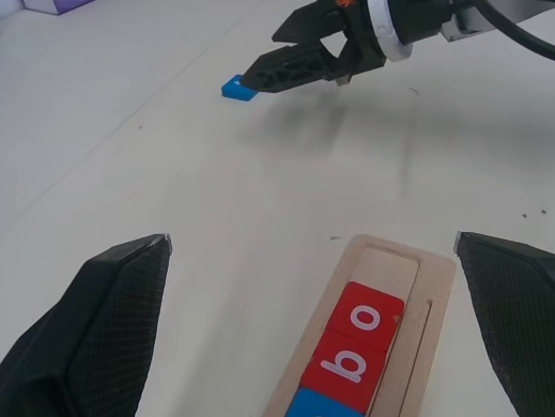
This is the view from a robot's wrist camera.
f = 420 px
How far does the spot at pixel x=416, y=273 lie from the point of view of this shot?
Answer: Around 22.4 cm.
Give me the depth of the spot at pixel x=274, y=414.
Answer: Around 17.9 cm.
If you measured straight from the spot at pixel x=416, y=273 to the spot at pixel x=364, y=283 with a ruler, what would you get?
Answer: Around 2.8 cm.
